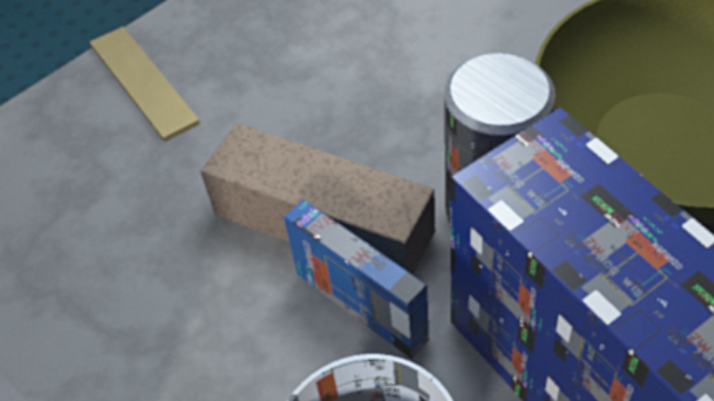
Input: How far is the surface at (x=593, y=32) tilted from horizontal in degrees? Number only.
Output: 63
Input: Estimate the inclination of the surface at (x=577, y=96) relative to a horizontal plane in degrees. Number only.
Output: 39
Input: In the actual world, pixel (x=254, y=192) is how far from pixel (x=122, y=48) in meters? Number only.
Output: 0.225
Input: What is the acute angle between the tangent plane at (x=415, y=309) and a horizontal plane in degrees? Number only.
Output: 90
